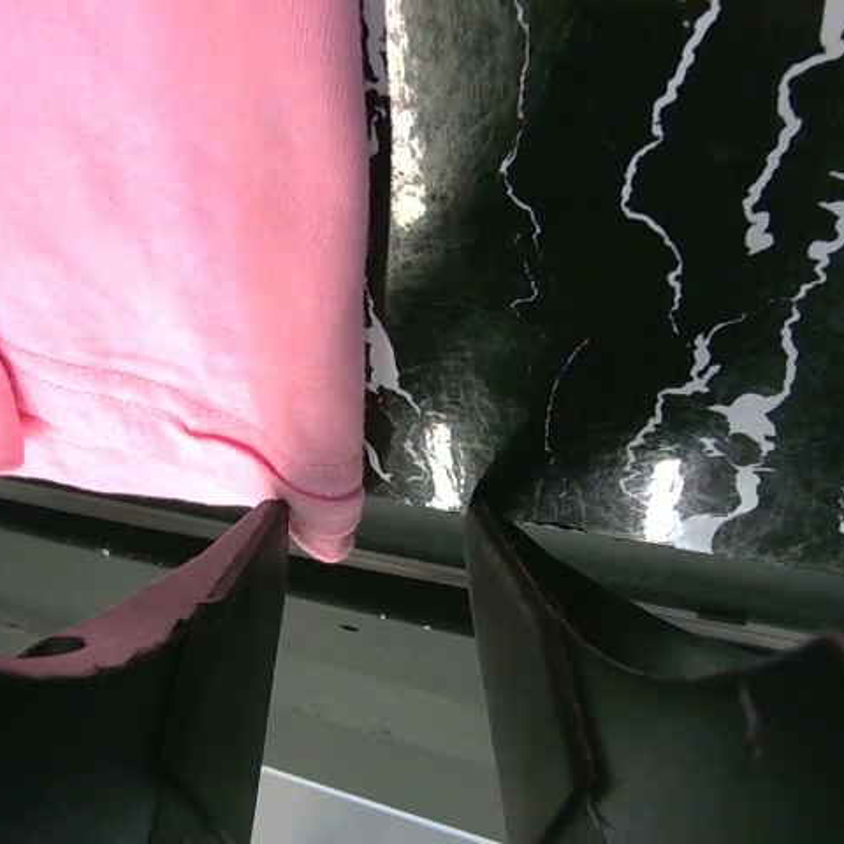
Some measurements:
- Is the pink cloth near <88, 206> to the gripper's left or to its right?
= left
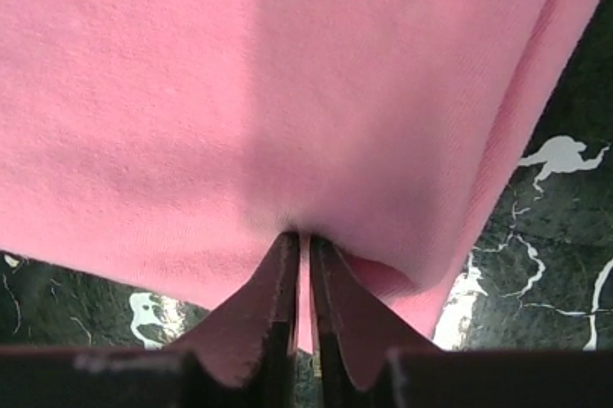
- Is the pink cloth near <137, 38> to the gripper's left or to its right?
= left
